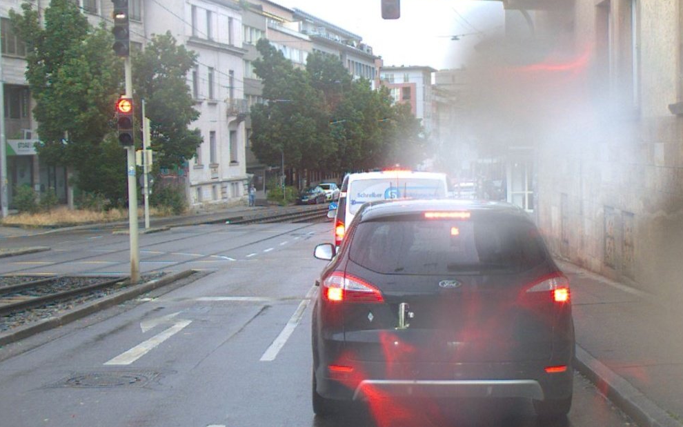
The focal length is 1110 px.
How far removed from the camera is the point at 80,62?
176 ft

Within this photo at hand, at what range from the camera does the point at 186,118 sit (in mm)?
66399

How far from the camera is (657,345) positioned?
1009 centimetres

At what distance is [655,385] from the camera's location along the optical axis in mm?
8064

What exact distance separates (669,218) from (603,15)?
18.0 ft

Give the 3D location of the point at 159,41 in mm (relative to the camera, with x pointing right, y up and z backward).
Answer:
(-12056, 10891, -74566)

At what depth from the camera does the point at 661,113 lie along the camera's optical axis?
14452 mm

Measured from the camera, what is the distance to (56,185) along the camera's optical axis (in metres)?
64.8

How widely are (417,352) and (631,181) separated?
10.3 metres

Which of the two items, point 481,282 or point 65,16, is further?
point 65,16

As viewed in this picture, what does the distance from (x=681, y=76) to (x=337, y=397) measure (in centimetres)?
810

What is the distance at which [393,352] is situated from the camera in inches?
272

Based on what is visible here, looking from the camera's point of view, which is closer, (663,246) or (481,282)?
(481,282)

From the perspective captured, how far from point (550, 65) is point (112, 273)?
10.4 metres

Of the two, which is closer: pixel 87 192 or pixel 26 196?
pixel 26 196

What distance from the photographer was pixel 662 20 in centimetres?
1429

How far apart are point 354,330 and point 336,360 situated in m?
0.21

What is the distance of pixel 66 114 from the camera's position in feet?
180

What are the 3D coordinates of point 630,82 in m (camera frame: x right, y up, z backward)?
(4.40, 1.91, -16.69)

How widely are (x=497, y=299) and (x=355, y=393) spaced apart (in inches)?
41.6

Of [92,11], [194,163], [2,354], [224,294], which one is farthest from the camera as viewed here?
[194,163]

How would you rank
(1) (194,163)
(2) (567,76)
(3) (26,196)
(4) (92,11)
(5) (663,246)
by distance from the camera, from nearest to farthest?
(5) (663,246), (2) (567,76), (3) (26,196), (4) (92,11), (1) (194,163)

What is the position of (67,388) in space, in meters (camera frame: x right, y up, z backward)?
(-2.19, -1.33, -9.11)
